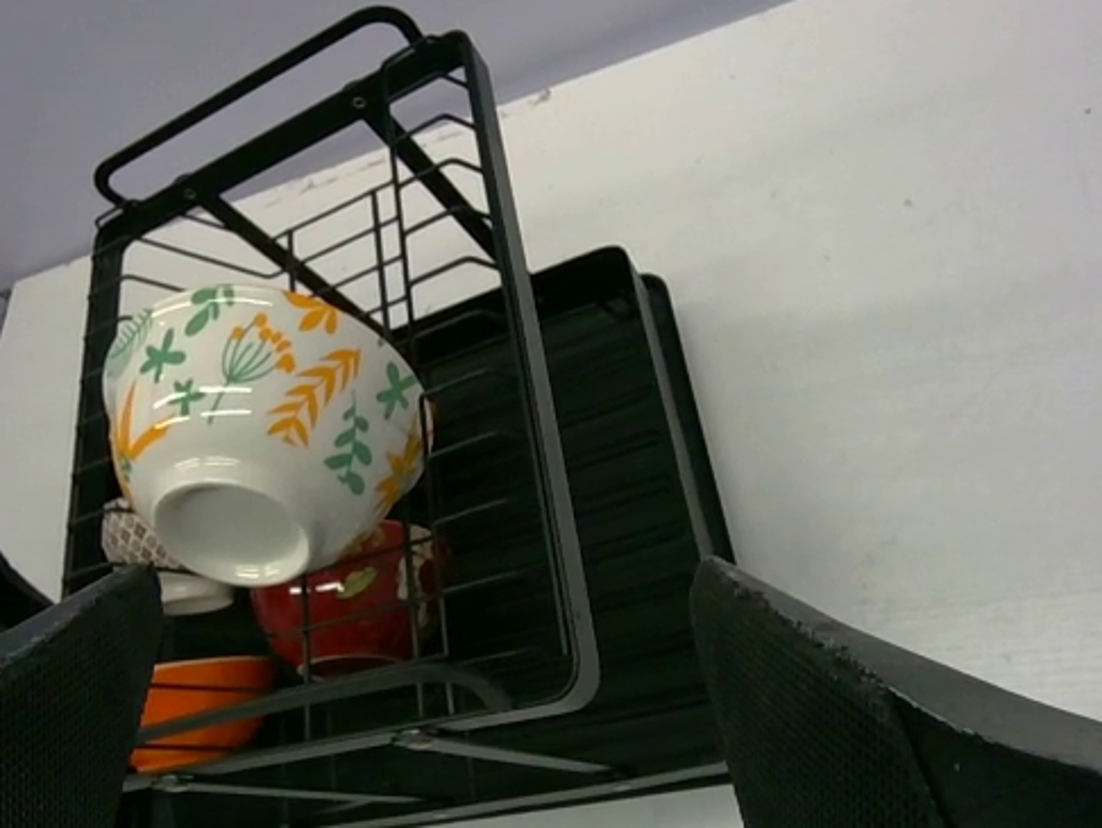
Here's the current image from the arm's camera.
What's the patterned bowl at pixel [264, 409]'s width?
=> 9.9 centimeters.
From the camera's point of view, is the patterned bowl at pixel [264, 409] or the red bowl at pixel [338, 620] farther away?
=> The red bowl.
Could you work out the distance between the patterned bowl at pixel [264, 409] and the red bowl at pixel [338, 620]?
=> 21.5 centimeters.
